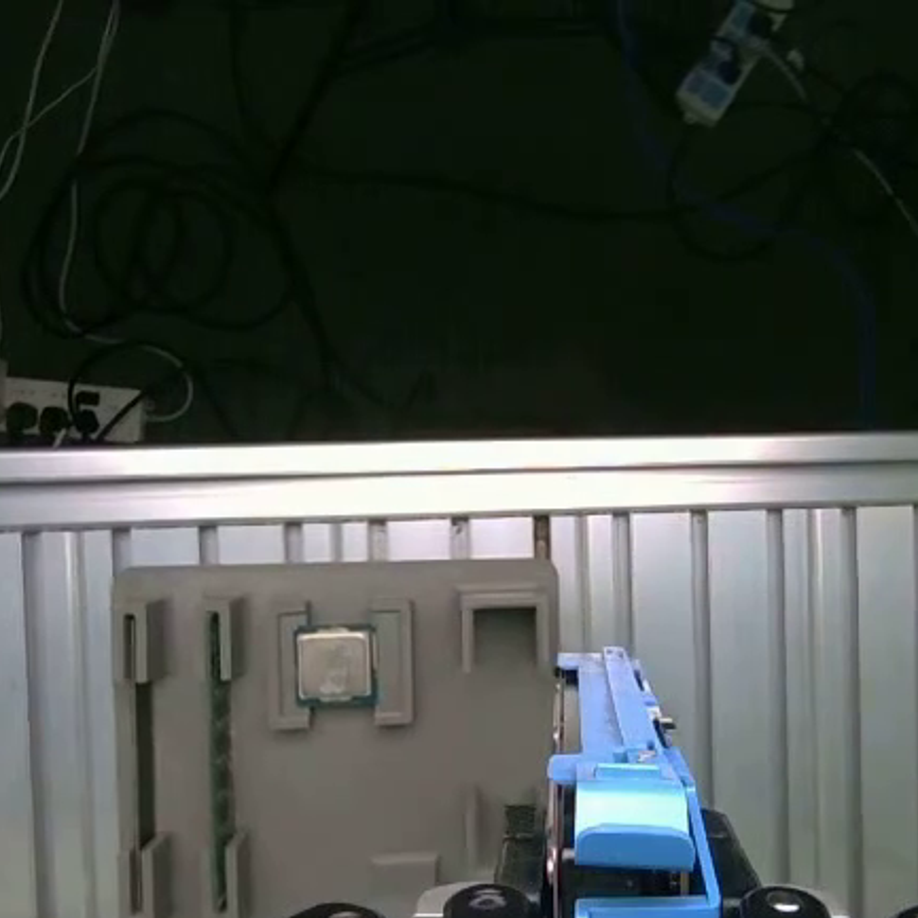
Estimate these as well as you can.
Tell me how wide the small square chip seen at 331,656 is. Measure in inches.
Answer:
1.3 in.
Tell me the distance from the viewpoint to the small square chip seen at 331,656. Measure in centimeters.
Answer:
38.5 cm.
